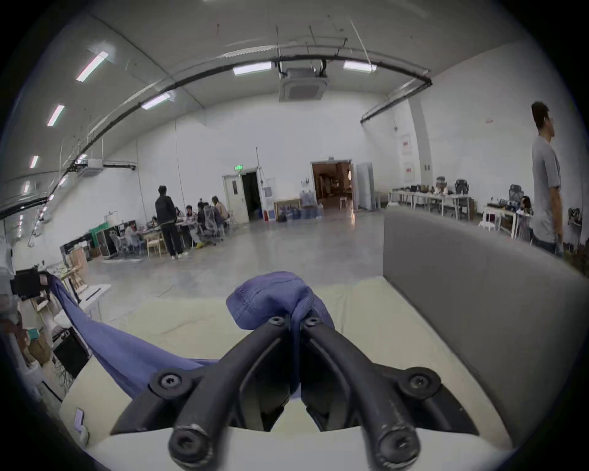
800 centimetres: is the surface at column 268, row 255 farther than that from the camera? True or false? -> false
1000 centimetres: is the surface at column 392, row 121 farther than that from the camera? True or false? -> false
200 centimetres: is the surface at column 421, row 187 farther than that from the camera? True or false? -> true
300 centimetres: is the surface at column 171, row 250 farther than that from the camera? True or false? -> true
